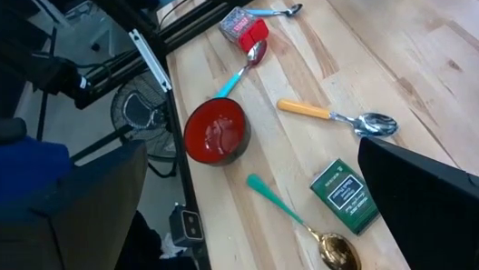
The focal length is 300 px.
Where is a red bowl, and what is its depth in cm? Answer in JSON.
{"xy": [217, 133], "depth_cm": 50.4}
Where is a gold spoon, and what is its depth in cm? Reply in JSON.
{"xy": [339, 256], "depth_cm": 35.5}
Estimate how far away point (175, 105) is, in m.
0.634
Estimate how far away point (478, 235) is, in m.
0.062
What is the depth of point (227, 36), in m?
0.619
